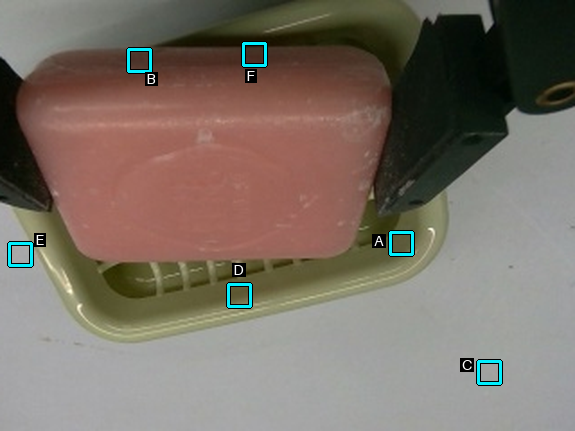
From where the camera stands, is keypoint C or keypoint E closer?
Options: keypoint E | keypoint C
keypoint E
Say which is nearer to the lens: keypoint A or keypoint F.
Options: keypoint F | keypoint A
keypoint F
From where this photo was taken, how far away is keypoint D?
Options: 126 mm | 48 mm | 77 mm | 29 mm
126 mm
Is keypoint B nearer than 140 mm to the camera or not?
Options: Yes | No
Yes
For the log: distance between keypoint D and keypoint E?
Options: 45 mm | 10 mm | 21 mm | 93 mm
93 mm
